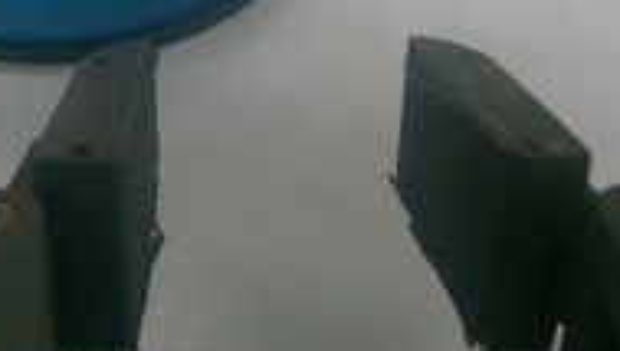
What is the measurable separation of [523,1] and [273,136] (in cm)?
7.5

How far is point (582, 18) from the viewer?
0.180 m

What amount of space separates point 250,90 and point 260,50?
0.038 ft

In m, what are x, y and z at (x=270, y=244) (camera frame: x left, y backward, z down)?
(0.008, -0.144, 0.013)

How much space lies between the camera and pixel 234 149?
0.153m

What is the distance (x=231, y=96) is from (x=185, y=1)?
25mm

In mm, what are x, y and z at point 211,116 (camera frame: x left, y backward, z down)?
(22, -157, -13)

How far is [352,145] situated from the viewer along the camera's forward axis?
0.514 ft

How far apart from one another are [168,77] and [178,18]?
0.014 meters

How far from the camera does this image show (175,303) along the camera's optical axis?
137mm

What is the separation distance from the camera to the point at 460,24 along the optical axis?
0.576 feet

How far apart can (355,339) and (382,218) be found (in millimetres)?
26

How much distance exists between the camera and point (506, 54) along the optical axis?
0.173 m

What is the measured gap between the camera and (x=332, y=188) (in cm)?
15.1

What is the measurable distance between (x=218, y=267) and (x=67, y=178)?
0.071 m

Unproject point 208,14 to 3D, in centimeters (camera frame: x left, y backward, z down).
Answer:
(2.4, -16.6, -3.8)

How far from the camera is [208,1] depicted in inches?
6.43

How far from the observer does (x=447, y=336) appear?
0.457 feet
